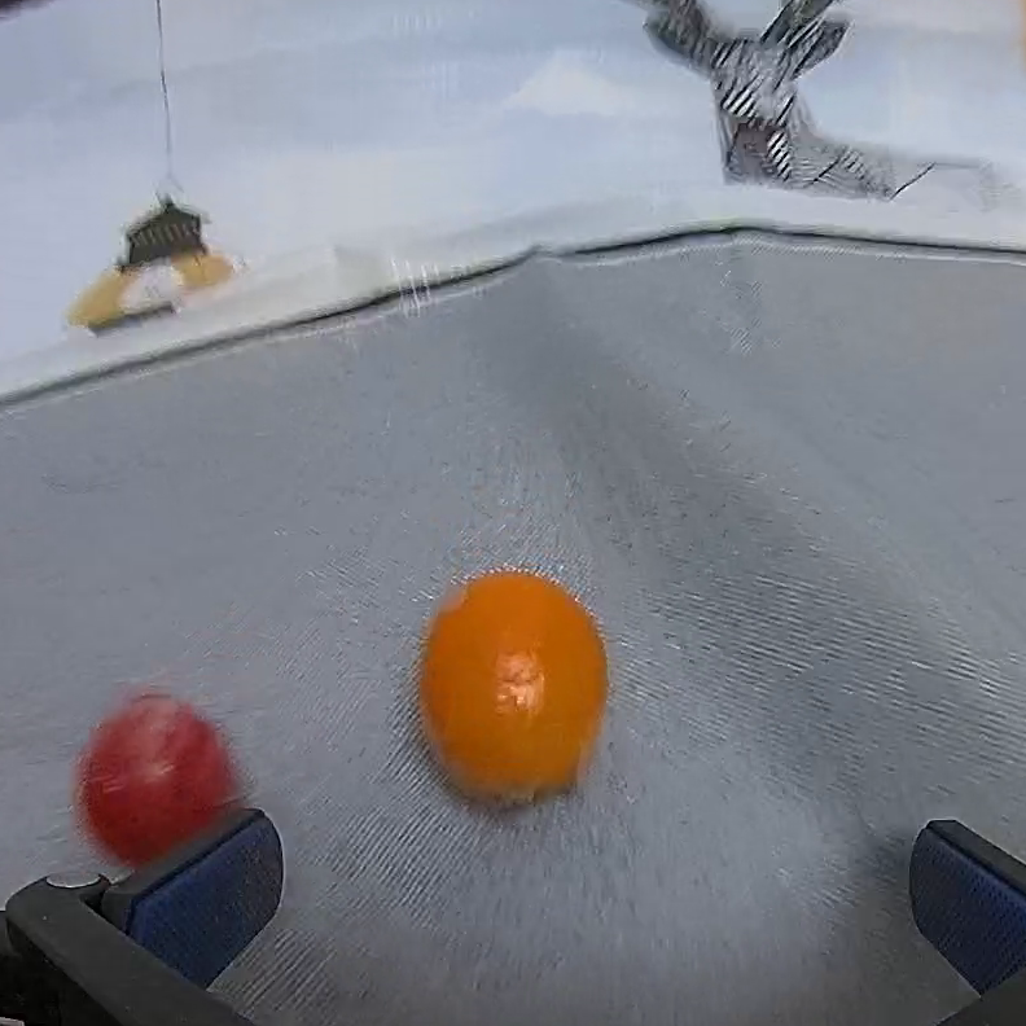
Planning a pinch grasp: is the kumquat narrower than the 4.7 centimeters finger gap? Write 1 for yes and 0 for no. 1
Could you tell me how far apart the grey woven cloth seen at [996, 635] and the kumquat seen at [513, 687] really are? About 9.4 centimeters.
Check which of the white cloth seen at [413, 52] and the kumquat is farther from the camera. The white cloth lies farther out.
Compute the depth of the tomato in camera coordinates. It's roughly 15.7 centimeters from the lens.
